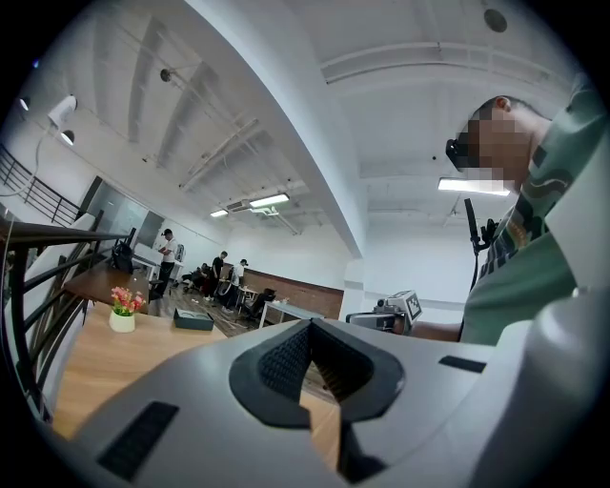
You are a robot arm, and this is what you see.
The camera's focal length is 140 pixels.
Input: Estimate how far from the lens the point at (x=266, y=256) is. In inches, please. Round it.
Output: Roughly 179 in from the viewpoint.
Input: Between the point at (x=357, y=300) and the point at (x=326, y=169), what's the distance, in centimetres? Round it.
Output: They're about 251 cm apart.
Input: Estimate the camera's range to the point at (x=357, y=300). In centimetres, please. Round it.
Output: Approximately 274 cm.
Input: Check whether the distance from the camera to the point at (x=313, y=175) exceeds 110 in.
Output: No.
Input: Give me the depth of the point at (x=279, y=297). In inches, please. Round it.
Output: It's 153 in away.
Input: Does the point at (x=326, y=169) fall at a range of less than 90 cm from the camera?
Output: No.
